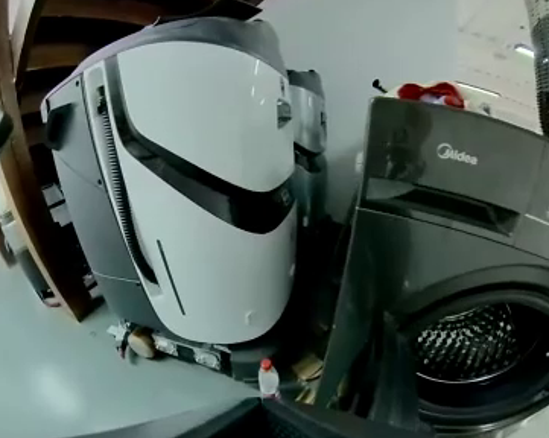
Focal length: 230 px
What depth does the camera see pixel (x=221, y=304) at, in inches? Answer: It's 22.1 inches away.
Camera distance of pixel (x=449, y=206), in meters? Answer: It's 0.241 meters away.
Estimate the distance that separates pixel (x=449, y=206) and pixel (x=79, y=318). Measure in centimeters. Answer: Close to 161.9 centimeters.
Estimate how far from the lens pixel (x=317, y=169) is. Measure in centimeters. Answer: Roughly 122.8 centimeters from the viewpoint.
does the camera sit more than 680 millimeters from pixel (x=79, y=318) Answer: Yes
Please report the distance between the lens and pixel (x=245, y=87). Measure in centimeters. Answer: Close to 45.3 centimeters.
